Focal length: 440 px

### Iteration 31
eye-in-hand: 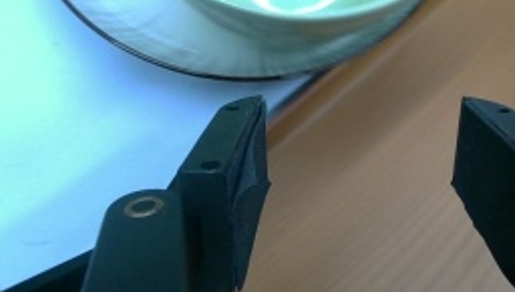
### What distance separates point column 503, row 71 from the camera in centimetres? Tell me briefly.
Somewhere near 19.0 cm.


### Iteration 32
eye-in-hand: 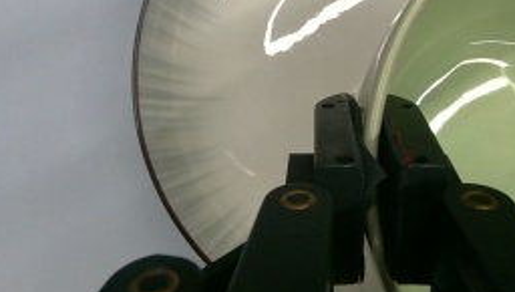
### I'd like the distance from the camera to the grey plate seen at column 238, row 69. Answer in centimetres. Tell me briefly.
Depth: 16.8 cm.

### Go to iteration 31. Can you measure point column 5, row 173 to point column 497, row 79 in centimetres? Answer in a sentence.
They're about 21.7 cm apart.

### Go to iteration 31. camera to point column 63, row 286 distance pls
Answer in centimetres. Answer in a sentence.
It's 7.3 cm away.


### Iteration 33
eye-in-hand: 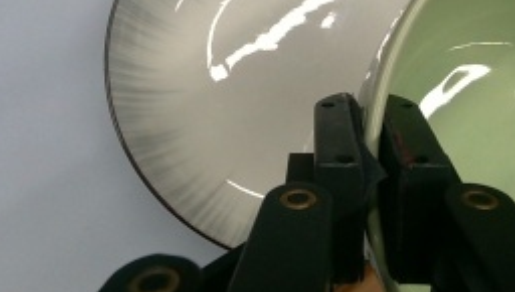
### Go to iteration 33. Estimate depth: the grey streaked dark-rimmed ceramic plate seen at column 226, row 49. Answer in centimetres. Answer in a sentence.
It's about 21.0 cm away.


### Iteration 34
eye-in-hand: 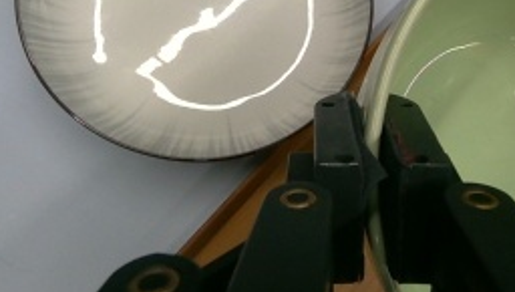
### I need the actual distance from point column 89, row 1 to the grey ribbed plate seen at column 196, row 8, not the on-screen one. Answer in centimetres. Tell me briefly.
Close to 5.7 cm.

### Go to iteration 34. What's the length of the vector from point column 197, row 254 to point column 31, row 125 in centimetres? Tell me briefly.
Roughly 11.1 cm.

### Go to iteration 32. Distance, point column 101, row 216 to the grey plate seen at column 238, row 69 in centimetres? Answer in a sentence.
I'd say 7.5 cm.

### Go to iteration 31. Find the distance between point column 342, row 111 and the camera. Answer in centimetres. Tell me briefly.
Approximately 18.8 cm.

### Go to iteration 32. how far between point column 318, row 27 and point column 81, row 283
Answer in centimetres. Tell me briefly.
Estimated: 13.1 cm.

